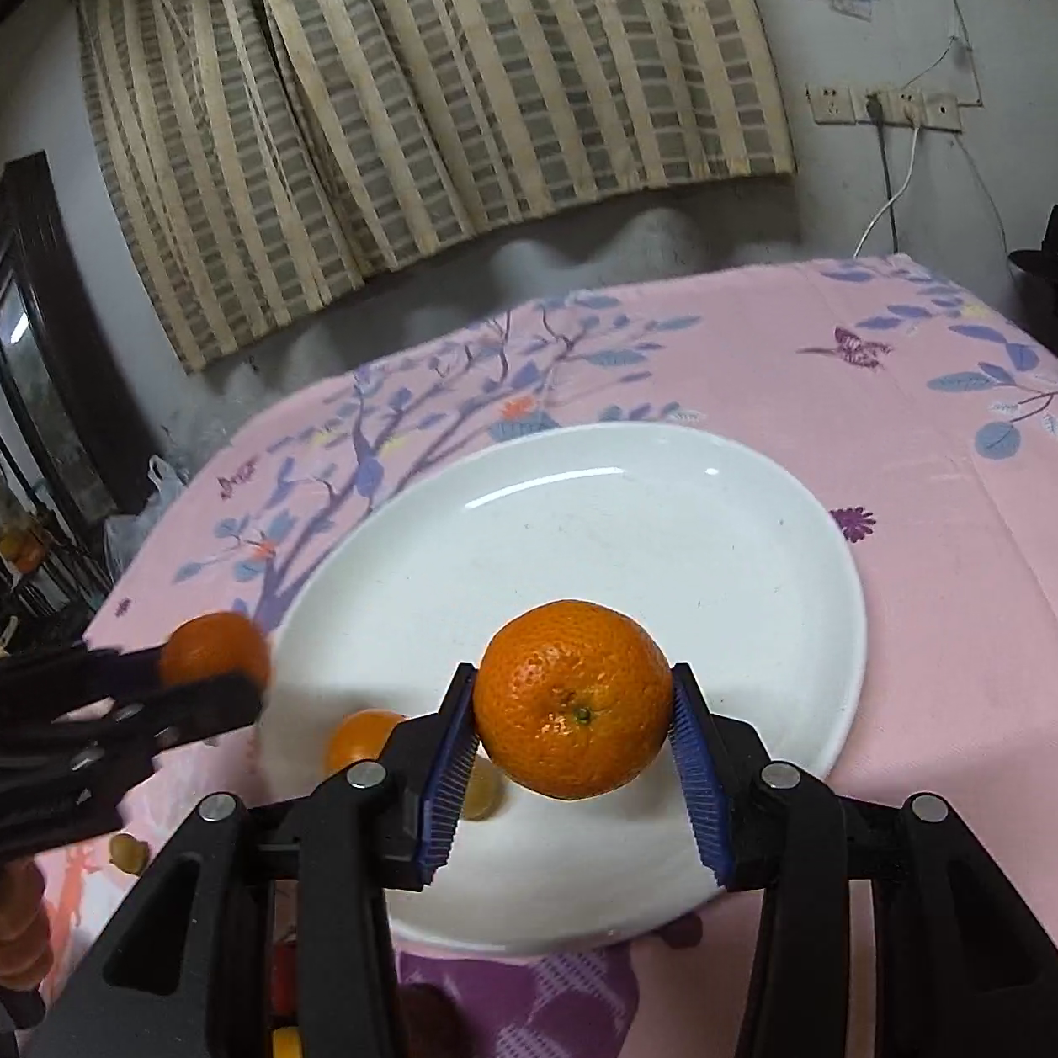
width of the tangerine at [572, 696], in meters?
approximately 0.042 meters

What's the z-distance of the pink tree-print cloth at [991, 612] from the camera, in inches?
approximately 6.1 inches

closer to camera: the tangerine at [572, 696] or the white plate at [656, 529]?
the tangerine

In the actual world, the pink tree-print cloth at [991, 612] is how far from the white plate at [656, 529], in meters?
approximately 0.158 meters

